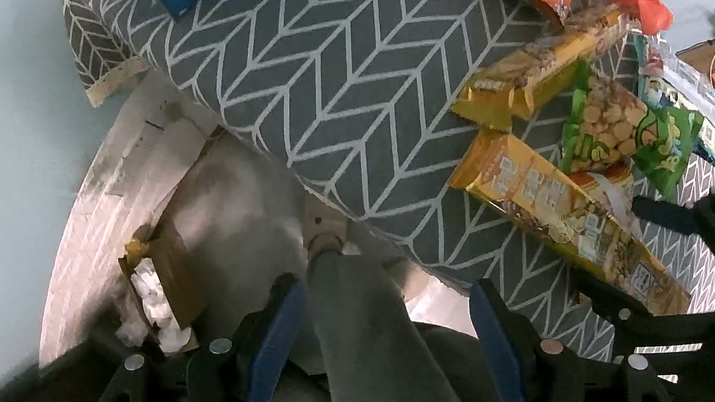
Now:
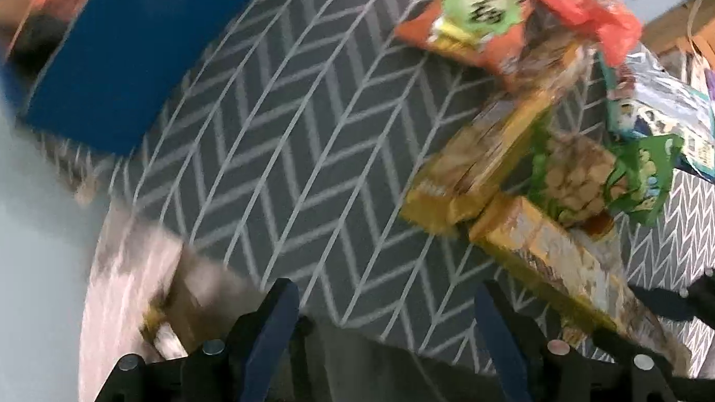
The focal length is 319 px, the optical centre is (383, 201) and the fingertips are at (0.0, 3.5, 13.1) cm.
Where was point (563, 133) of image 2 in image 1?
[603, 74]
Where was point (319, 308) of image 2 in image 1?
[351, 188]
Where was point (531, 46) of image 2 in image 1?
[577, 8]
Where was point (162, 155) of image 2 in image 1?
[214, 19]
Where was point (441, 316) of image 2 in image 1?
[475, 227]
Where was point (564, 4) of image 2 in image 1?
out of view
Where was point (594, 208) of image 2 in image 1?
[624, 150]
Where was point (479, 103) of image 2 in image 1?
[528, 38]
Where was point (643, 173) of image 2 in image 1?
[670, 129]
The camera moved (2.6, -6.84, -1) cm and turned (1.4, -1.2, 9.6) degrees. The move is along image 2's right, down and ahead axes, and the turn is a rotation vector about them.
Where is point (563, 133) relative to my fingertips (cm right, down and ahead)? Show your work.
Same point in image 1: (603, 74)
Lens distortion: too large to triangulate
Depth ≈ 19.2 cm
Right of the camera ≈ 12.5 cm
Down from the camera ≈ -4.7 cm
From the fingertips = (right, down, depth) − fingertips = (12.5, -4.7, 19.2) − (0.0, 3.5, 13.1) = (12.5, -8.2, 6.1) cm
Between the fingers? no
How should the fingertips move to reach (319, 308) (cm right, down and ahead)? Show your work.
Same point in image 1: (351, 188)
Lens distortion: small
Without the rotation = (351, 188) rotated by (-1.4, 1.2, -9.6) degrees = (357, 201)
Parallax in y = 201 − 308 = -107 px
Pixels from centre = 201 − 201 = 0 px
Depth = (focal length × move down − pixels from centre × move ahead) ÷ parallax = (319 × (-6.84) − 0 × (-1)) ÷ (-107) = (-2181.96 − 0) ÷ (-107) = -2181.96 ÷ (-107) = 20.4 cm
Right of the camera ≈ -4.3 cm
Down from the camera ≈ 7.2 cm
From the fingertips = (right, down, depth) − fingertips = (-4.3, 7.2, 20.4) − (0.0, 3.5, 13.1) = (-4.3, 3.7, 7.3) cm
Between the fingers? no
